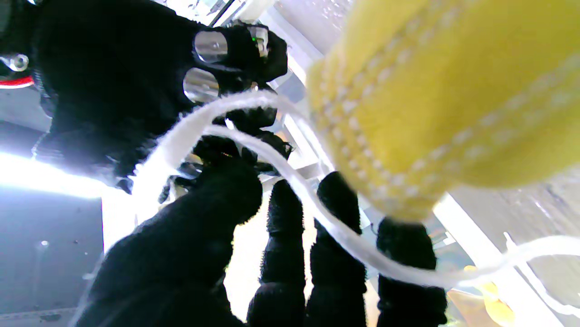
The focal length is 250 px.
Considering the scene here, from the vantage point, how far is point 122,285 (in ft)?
0.181
